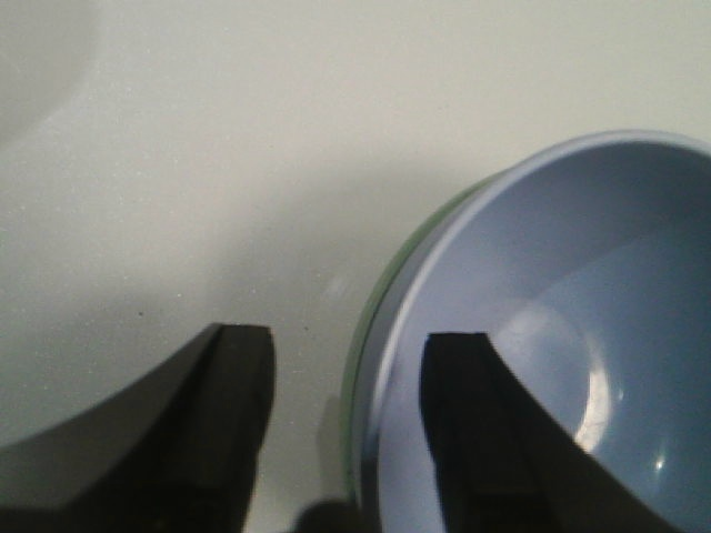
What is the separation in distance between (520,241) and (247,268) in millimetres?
88

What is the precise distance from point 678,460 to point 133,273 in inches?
6.96

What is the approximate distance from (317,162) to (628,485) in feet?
0.46

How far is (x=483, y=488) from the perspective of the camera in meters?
0.07

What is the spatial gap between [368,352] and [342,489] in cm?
9.3

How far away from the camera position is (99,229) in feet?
0.58

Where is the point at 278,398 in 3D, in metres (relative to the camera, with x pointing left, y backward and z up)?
(0.026, -0.179, -0.051)

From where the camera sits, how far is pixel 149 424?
76mm

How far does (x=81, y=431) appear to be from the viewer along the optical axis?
2.94 inches

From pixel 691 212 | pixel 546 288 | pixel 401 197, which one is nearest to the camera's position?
pixel 691 212

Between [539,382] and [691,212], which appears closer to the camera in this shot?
[691,212]

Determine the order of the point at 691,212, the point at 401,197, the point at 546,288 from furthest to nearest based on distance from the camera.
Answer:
the point at 401,197 → the point at 546,288 → the point at 691,212

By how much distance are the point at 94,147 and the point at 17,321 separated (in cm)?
6.0

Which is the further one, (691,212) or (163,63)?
(163,63)

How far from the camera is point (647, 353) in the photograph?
17.1 centimetres

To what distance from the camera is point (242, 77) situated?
18.9 cm

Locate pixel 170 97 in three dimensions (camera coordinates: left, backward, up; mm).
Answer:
(63, -185, 49)

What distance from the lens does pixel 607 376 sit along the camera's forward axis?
0.17 m

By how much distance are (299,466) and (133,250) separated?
8.9 cm

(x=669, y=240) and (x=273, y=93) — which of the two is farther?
(x=273, y=93)

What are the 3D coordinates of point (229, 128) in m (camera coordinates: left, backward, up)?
(0.043, -0.187, 0.039)

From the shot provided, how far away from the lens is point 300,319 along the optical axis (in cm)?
18.2

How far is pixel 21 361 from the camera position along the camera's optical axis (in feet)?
0.56
